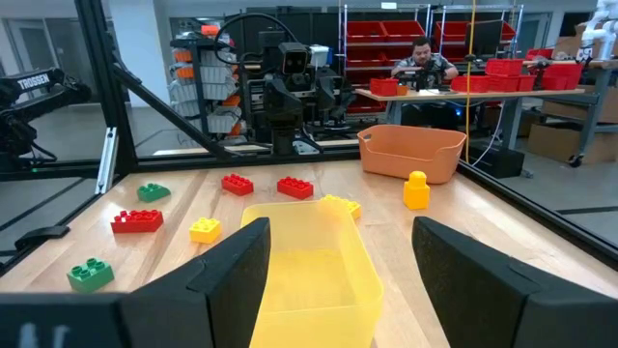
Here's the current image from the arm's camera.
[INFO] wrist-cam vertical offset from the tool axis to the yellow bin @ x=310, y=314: down by 11.8 cm
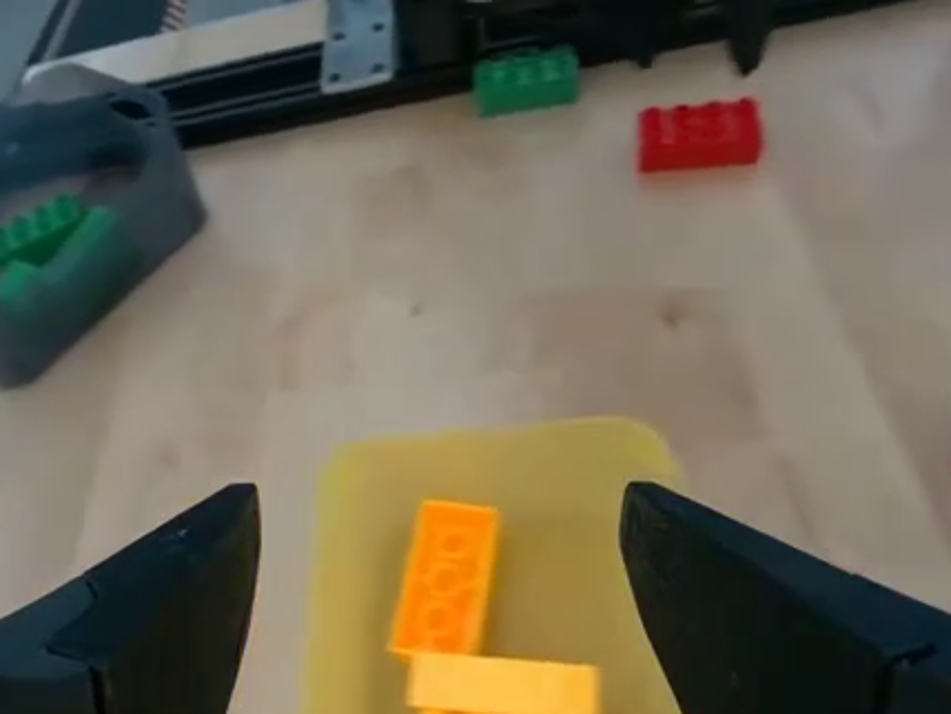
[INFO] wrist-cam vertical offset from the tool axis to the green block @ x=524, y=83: up by 9.1 cm
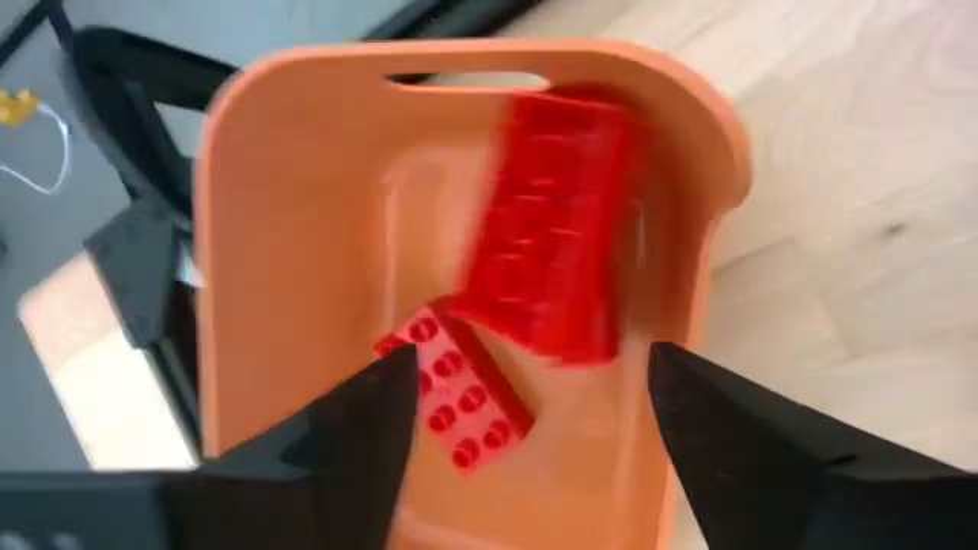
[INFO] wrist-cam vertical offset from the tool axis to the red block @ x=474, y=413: down by 5.1 cm
